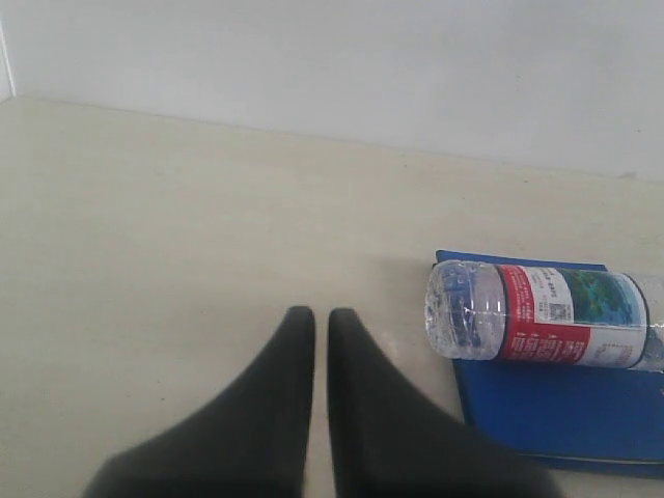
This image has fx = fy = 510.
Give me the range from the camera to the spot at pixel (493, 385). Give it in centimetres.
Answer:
33 centimeters.
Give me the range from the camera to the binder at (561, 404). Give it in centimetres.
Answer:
32 centimeters.
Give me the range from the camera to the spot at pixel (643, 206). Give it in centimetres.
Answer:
62 centimeters.
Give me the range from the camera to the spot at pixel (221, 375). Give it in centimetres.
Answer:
34 centimeters.
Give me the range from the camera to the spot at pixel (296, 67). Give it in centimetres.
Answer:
63 centimeters.
